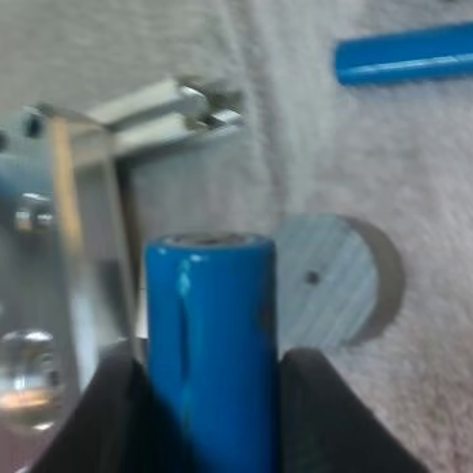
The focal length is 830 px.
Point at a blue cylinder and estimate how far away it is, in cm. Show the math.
Position in the image: (211, 283)
Edges: (150, 355), (277, 352)
Size in the image = √((277 - 150)² + (355 - 352)²) = 127 px
Actual size ≈ 1.4 cm
Depth = focal length · actual size / size in the image = 830 · 1.4 / 127 = 9.1 cm
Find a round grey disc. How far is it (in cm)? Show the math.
Position in the image: (339, 263)
Edges: (338, 217), (341, 346)
Size in the image = √((341 - 338)² + (346 - 217)²) = 129 px
Actual size ≈ 4.5 cm
Depth = focal length · actual size / size in the image = 830 · 4.5 / 129 = 29.0 cm
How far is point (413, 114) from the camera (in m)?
0.315
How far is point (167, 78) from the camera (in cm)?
38.1
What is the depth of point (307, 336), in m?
0.299
